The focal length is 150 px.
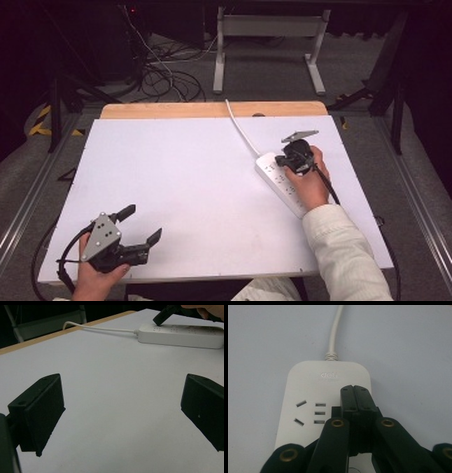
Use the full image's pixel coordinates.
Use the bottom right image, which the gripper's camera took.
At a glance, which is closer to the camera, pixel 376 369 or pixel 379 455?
pixel 379 455

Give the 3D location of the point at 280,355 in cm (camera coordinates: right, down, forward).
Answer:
(-6.6, -3.7, 16.7)

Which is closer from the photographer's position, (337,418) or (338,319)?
(337,418)

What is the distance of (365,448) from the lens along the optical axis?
0.077 m

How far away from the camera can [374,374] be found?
16.1 centimetres

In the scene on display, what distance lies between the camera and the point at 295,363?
163mm

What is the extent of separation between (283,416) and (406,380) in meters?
0.125

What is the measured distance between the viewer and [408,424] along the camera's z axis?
141mm

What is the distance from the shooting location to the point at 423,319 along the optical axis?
0.660ft

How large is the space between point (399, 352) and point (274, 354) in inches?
5.54

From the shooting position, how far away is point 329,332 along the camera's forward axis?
0.602 feet

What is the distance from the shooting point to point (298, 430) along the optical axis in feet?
0.338

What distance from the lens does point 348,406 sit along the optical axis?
77 mm

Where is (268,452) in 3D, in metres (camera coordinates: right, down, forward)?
(-0.060, 0.053, 0.125)

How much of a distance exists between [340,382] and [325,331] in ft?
0.302

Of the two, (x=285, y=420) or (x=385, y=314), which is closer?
(x=285, y=420)

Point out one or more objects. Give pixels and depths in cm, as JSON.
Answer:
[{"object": "strip", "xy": [307, 385], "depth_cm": 11.7}]

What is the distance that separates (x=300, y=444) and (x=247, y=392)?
0.086m
